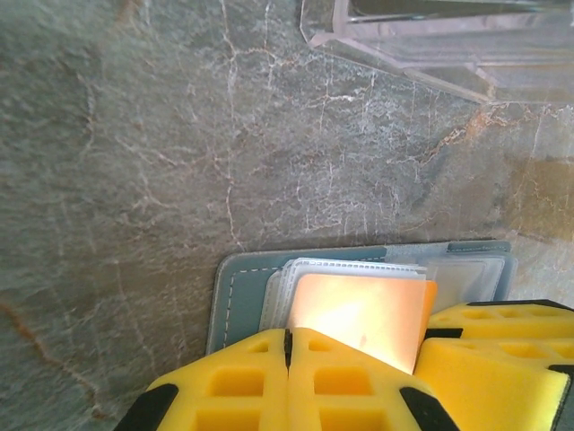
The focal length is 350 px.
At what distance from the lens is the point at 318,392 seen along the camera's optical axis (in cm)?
7.1

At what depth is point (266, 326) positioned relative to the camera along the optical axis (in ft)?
0.30

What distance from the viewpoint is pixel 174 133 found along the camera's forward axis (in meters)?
0.07

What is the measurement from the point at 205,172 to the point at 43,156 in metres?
0.03

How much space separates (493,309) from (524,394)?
0.181 feet

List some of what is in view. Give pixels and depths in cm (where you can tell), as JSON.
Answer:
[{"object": "tan-orange credit card", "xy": [359, 310], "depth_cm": 10.5}, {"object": "teal cover", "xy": [238, 297], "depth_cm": 8.6}, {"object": "clear plastic stand", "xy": [430, 46]}]

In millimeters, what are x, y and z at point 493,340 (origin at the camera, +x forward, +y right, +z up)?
(112, 68, -40)

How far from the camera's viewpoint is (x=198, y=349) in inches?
3.29

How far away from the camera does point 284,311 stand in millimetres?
93

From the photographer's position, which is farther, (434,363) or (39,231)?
(434,363)

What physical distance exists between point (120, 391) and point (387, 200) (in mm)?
89

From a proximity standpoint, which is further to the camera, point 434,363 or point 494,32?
point 434,363

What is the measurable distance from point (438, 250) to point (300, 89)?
9.1 centimetres

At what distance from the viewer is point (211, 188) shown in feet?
0.25

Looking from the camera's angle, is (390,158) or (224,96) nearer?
(224,96)

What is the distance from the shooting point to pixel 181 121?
6.8 centimetres

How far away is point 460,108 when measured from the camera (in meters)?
0.12

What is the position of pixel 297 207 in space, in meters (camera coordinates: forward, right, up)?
(0.091, 0.004, 0.002)
